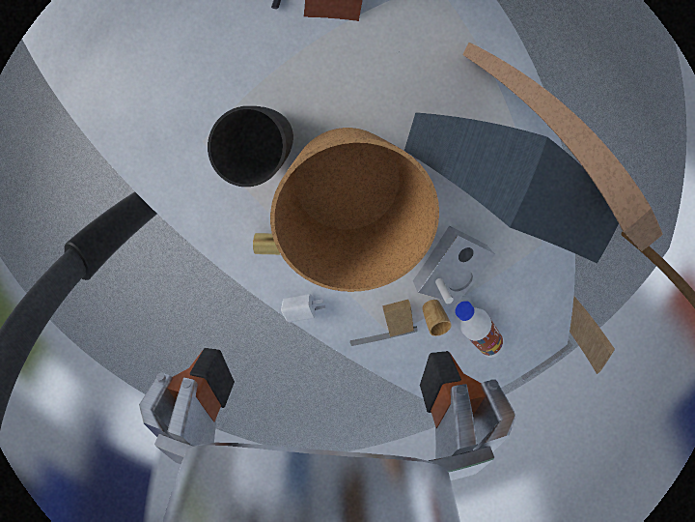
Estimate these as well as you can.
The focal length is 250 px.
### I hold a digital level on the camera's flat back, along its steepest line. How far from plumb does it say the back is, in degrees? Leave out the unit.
55

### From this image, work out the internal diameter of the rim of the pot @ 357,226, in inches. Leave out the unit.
4.6

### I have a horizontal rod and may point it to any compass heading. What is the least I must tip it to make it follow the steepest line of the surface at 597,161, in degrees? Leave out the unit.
90

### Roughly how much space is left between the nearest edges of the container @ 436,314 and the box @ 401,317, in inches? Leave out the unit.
0.8

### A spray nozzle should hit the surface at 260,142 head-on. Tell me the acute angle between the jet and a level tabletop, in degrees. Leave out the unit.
90

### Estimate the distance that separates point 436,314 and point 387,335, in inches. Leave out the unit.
4.2

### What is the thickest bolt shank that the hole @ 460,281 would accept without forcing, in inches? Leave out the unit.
1.5

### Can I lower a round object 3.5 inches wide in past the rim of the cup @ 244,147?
No.

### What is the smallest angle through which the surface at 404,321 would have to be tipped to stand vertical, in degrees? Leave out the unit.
90

